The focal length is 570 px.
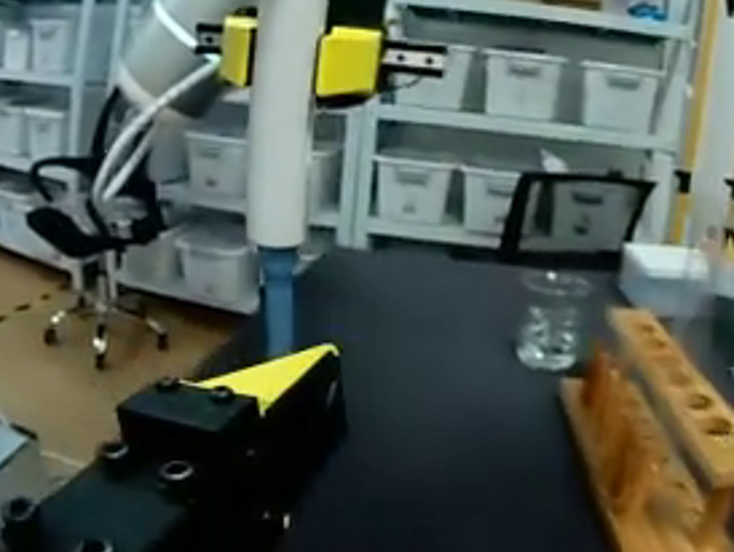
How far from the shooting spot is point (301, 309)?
0.638 metres

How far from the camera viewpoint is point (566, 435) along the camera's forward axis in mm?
412

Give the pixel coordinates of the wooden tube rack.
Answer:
(660, 440)

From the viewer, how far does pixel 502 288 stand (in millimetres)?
753

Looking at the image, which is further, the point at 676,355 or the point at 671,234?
the point at 671,234

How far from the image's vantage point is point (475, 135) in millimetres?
2238

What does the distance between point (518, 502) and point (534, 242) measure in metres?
1.474

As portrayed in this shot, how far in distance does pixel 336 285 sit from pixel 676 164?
5.143 feet

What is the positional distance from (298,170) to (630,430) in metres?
0.238

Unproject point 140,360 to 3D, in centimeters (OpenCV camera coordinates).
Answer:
(-86.5, 34.1, 200.1)

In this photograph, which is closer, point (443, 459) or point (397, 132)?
point (443, 459)

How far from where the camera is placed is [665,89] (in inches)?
72.61

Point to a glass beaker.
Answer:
(553, 322)

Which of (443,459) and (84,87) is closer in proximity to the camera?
(443,459)

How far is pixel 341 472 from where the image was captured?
36.7 centimetres

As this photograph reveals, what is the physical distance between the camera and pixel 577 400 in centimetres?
43.8

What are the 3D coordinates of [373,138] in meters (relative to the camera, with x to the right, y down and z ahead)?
(0.017, -0.497, 2.030)

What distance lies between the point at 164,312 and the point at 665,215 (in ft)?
6.871

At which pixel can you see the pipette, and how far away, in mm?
(293, 68), 189 mm

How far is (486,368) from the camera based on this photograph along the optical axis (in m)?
0.528
